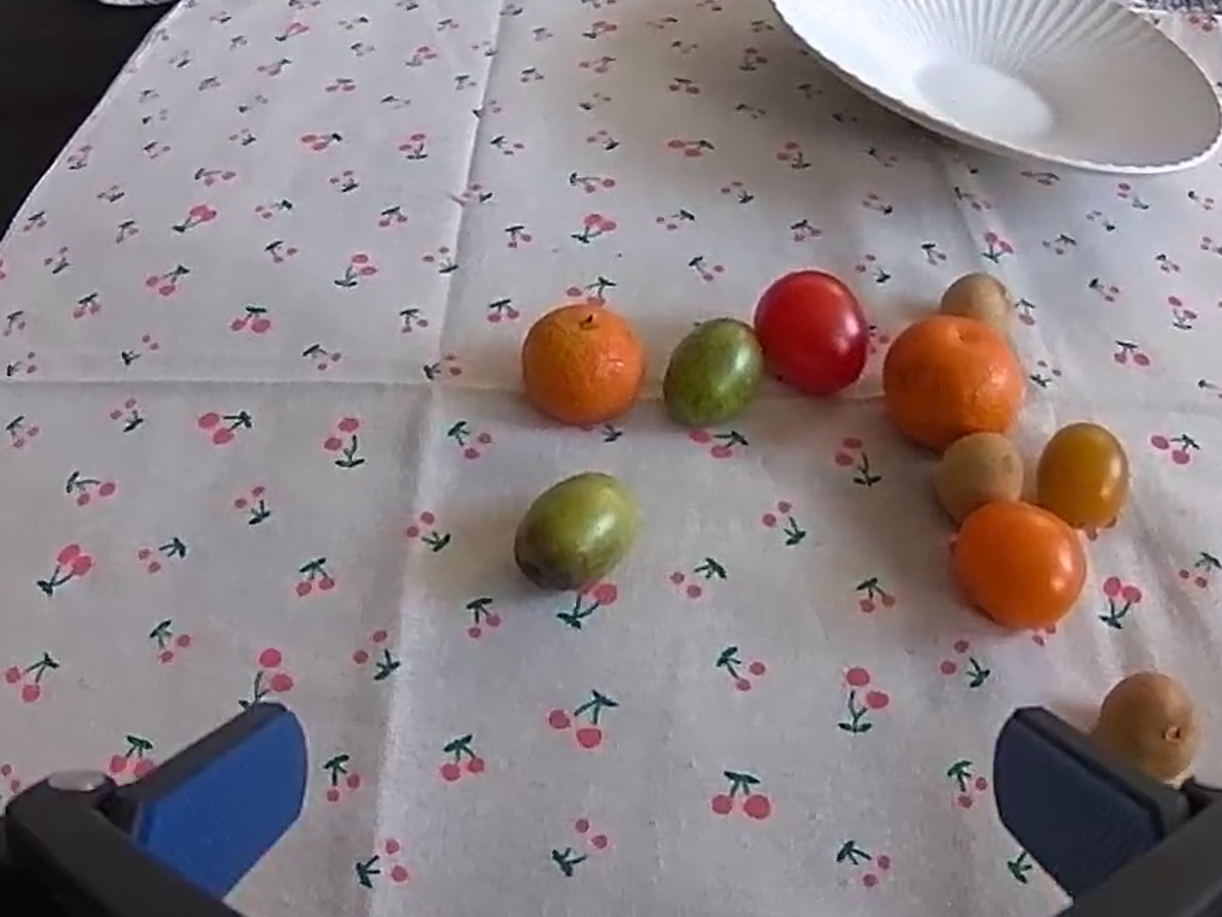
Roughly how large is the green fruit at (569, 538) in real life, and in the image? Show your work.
Real size ~ 3.6 cm
Edges: (525, 577), (626, 490)
Size in pixels = sqrt((626 - 525)**2 + (577 - 490)**2) = 133 px
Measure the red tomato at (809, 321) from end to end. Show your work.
Real size ~ 4.0 cm
Edges: (792, 272), (834, 393)
Size in pixels = sqrt((834 - 792)**2 + (393 - 272)**2) = 128 px
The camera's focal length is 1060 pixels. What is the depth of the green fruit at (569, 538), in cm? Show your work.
Depth = focal length * real size / size in pixels = 1060 * 3.6 / 133 = 28.7 cm
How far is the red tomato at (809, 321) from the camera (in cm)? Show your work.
Depth = focal length * real size / size in pixels = 1060 * 4.0 / 128 = 33.1 cm
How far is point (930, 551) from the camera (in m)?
0.30
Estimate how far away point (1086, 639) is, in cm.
28.3
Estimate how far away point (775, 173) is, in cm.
41.5
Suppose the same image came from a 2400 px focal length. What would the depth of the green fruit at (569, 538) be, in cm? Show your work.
Depth = focal length * real size / size in pixels = 2400 * 3.6 / 133 = 65.0 cm
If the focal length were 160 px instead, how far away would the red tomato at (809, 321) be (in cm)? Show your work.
Depth = focal length * real size / size in pixels = 160 * 4.0 / 128 = 5.0 cm
